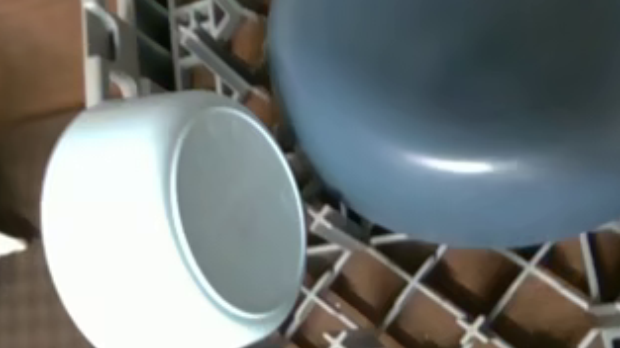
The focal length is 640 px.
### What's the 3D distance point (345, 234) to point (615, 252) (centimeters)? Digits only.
12.4

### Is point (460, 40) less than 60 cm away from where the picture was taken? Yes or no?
Yes.

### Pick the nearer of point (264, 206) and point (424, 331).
point (264, 206)

